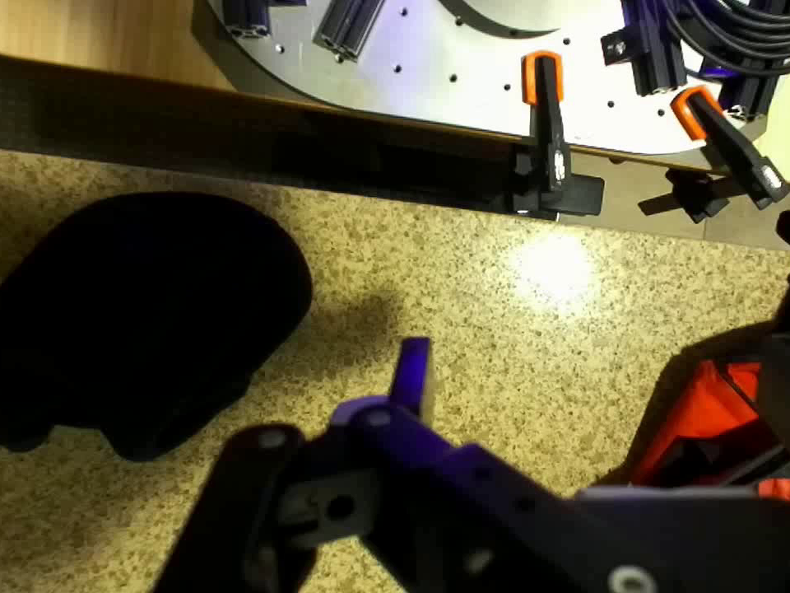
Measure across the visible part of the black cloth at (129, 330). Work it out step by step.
Real size ≈ 22.1 cm
Endpoints: (18, 449), (247, 206)
Apparent size = √((247 - 18)² + (449 - 206)²) = 334 px
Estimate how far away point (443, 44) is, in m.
0.43
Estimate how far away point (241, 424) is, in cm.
42.7
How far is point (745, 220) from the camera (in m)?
1.26
